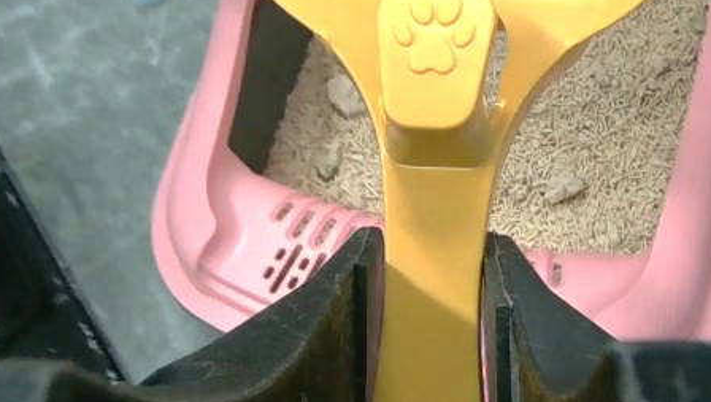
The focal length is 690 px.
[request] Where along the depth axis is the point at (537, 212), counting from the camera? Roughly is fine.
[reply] Approximately 0.36 m
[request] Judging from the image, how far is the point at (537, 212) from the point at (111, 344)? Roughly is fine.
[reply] Approximately 0.26 m
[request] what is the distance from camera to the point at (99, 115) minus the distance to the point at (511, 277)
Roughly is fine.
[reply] Approximately 0.38 m
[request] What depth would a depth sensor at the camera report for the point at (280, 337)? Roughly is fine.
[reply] Approximately 0.09 m
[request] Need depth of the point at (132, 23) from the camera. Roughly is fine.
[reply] Approximately 0.52 m
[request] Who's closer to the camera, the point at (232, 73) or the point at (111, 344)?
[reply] The point at (232, 73)
